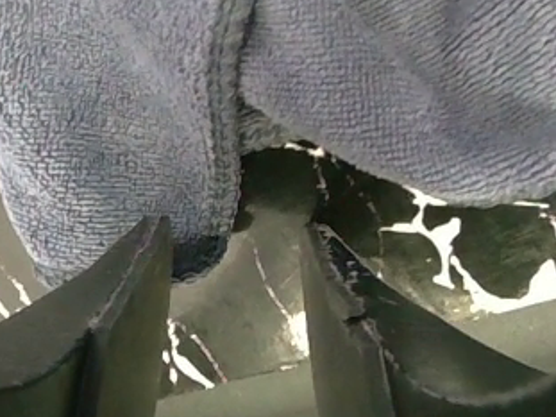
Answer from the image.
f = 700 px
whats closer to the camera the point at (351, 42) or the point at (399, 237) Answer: The point at (351, 42).
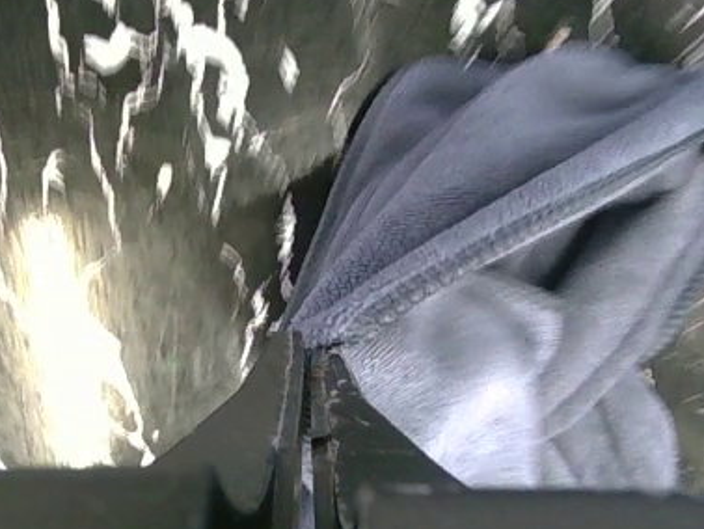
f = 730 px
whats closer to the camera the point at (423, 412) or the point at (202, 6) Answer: The point at (423, 412).
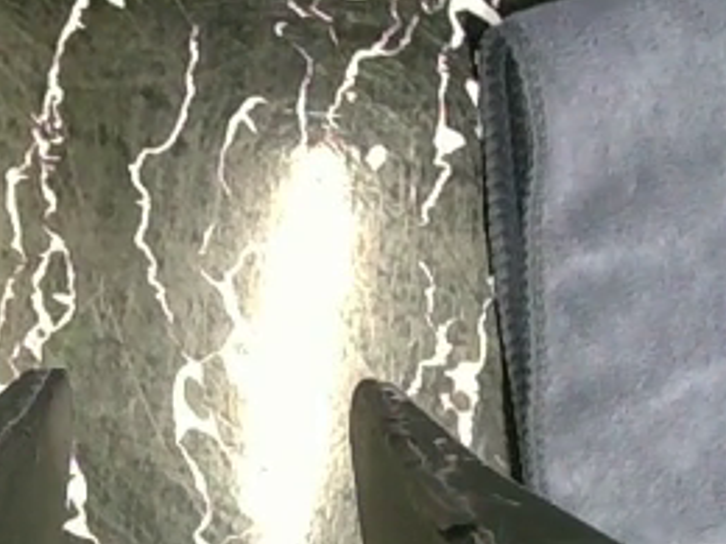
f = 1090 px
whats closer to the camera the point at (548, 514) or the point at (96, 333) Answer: The point at (548, 514).
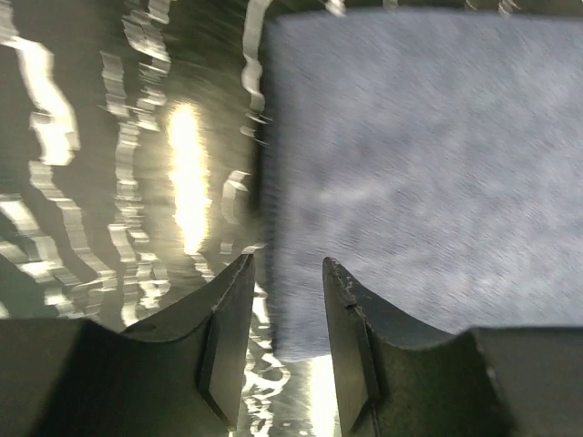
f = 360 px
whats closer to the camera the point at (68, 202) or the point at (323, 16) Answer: The point at (323, 16).
